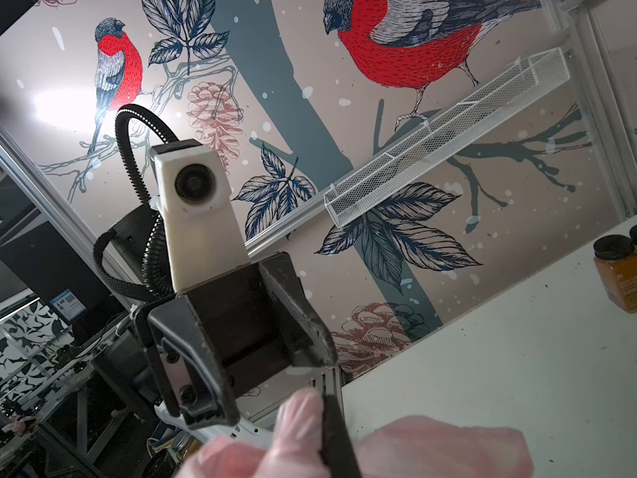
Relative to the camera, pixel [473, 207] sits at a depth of 26.4 in.
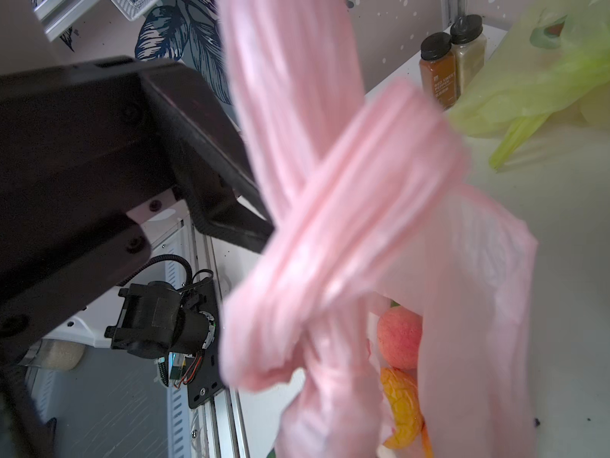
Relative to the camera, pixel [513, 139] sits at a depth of 11.4 in.
